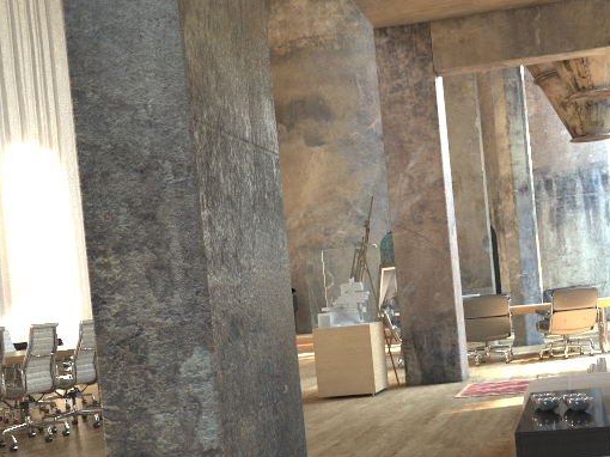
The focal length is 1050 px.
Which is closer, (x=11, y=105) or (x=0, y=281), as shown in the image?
(x=0, y=281)

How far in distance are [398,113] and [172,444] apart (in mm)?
8069

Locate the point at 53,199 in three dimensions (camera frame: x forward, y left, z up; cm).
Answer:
(2070, 485, 54)

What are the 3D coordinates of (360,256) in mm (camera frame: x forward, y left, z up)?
(54372, -2888, -1481)

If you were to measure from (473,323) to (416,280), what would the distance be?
2229 mm

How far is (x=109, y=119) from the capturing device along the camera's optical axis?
3.82 meters

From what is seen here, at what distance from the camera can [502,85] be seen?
17.1 meters

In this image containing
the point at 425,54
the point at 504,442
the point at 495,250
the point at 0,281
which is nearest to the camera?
the point at 504,442

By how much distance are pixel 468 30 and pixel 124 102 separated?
796 centimetres

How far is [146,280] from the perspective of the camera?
376 centimetres

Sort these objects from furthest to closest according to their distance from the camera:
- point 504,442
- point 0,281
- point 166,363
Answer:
point 0,281
point 504,442
point 166,363

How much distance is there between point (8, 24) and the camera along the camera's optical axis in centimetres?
1994

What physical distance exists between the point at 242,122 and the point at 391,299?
41.2 feet

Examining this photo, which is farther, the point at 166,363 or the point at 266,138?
the point at 266,138

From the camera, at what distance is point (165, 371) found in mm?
3722

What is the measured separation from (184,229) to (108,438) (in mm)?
804

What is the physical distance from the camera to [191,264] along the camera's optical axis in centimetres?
372

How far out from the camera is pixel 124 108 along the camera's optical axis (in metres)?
3.81

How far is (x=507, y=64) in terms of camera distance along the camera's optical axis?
11259 mm

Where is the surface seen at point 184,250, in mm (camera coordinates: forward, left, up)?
(3727, 421, -81)

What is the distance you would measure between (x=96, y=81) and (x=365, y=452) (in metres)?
3.44

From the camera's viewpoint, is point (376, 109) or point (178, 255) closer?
point (178, 255)

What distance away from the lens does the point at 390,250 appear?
25721mm
